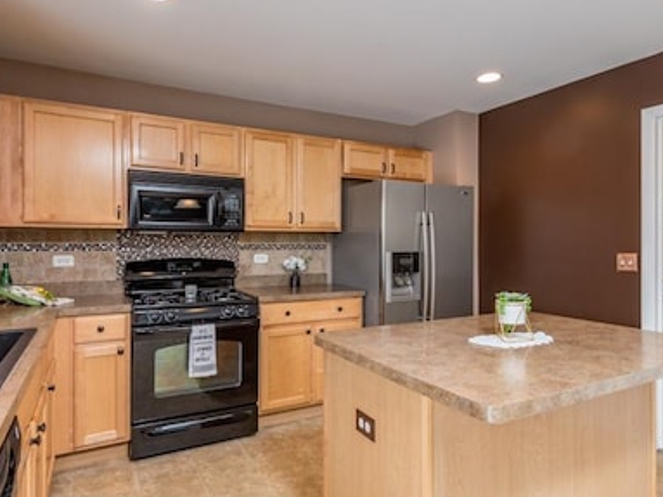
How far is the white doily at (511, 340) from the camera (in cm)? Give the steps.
Opposite edges: (469, 343), (553, 338)
Actual span ≈ 31.2 cm
Span in the image = √((553 - 469)² + (343 - 338)²) = 84 px
Focal length ≈ 460 px
Distance = focal length × actual span / span in the image = 460 × 31.2 / 84 = 170.9 cm
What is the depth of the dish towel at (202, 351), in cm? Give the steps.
Opposite edges: (201, 324), (203, 378)
Actual span ≈ 33.0 cm
Span in the image = √((203 - 201)² + (378 - 324)²) = 54 px
Distance = focal length × actual span / span in the image = 460 × 33.0 / 54 = 281.1 cm
